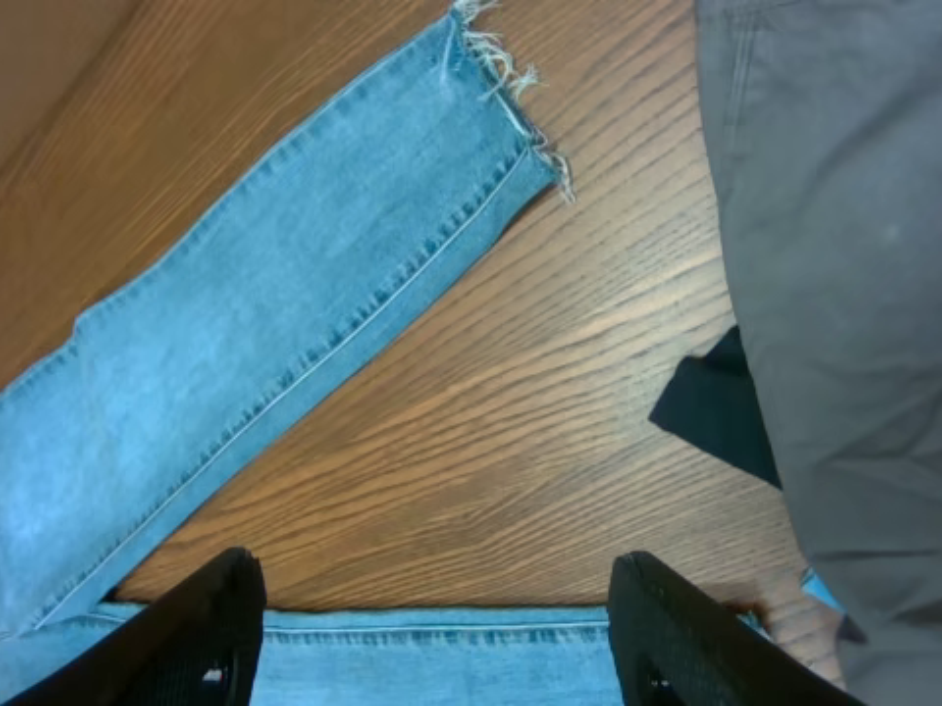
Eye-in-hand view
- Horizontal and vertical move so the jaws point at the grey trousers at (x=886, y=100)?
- 19.2 centimetres right / 5.6 centimetres up
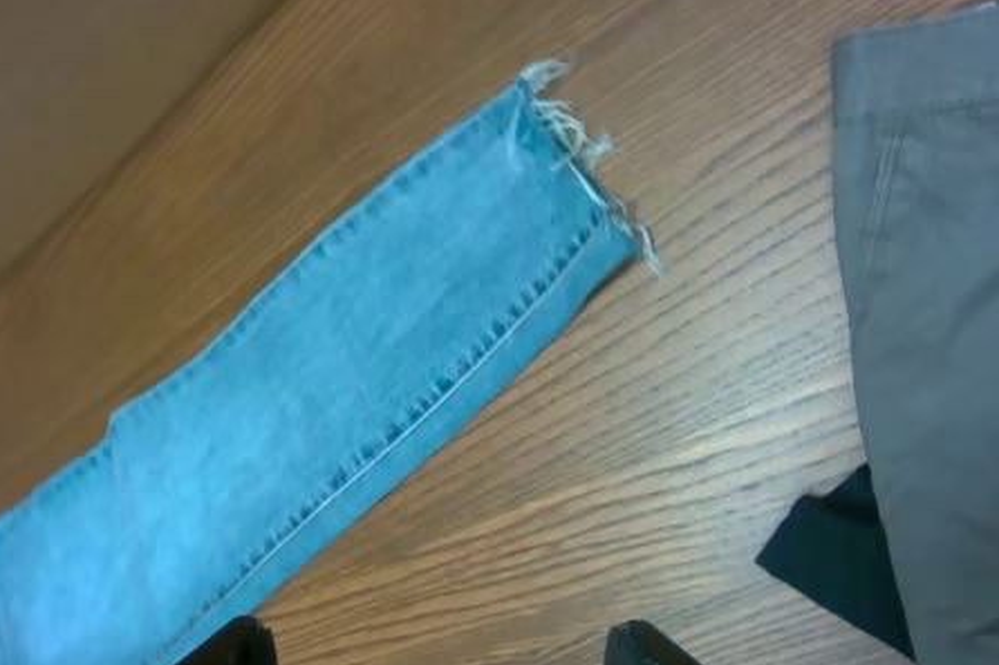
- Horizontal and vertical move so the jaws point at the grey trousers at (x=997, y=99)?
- 21.7 centimetres right / 5.8 centimetres up
